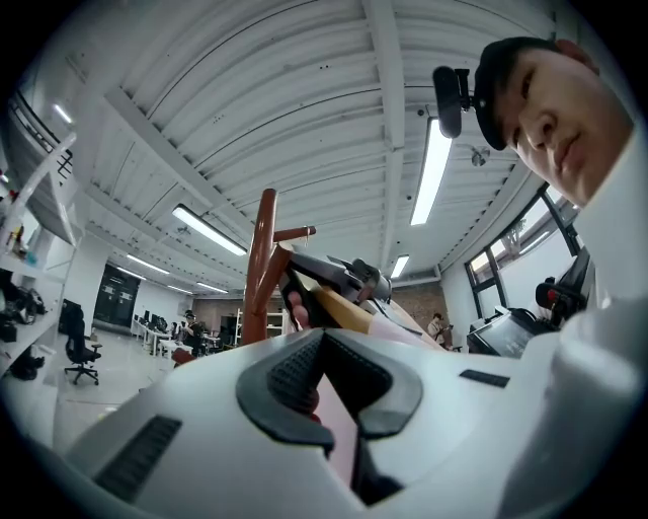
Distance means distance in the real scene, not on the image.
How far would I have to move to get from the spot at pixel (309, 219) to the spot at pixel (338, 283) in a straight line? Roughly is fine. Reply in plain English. They're about 2.0 meters apart.
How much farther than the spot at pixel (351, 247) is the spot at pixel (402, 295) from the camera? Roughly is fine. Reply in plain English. Approximately 1.1 meters.
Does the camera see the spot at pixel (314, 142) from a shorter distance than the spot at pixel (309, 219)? yep
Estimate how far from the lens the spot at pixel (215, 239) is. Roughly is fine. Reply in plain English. The camera is 1.7 meters from the spot at pixel (215, 239).
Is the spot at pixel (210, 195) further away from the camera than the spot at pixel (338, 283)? yep
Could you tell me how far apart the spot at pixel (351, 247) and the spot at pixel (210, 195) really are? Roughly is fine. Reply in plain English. Straight line: 2.4 meters.
